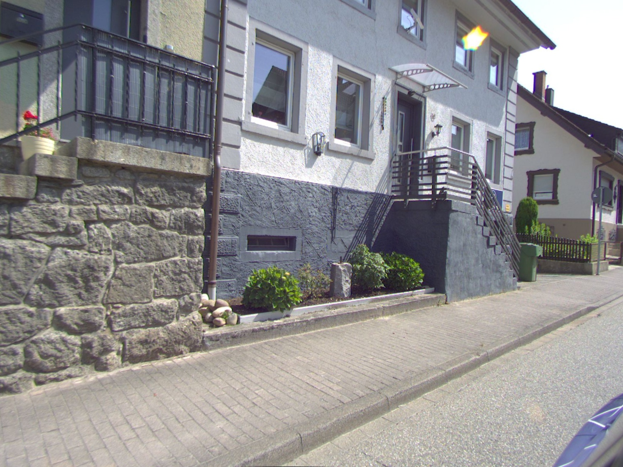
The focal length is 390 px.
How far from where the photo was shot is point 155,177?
11.9 ft

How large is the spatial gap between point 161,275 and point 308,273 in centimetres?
264

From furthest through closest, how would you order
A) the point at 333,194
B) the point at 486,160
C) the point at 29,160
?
the point at 486,160 > the point at 333,194 > the point at 29,160

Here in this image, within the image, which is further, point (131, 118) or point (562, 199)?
point (562, 199)

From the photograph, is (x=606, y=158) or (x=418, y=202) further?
(x=606, y=158)

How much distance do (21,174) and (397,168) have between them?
7.42 m

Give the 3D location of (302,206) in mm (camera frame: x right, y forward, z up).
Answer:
(-151, 6408, 433)

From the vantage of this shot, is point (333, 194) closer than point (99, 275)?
No

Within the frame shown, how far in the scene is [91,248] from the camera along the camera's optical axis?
3.27 metres

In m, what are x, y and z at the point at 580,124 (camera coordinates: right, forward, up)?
(13.30, 19.90, 5.22)

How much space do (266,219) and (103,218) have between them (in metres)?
2.88

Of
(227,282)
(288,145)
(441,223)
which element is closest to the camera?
(227,282)

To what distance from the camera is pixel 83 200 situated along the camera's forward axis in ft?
10.5

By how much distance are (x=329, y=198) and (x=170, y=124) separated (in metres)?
3.67

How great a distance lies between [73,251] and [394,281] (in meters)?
5.18

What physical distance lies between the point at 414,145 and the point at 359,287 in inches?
150

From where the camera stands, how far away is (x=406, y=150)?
805 centimetres

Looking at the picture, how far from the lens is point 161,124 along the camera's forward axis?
142 inches

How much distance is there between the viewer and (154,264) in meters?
3.64

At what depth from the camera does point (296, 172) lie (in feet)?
21.1

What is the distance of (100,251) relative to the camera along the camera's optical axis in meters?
3.30

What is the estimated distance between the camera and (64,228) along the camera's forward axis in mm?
3119

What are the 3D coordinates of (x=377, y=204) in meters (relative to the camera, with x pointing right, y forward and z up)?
(1.30, 7.74, 0.56)
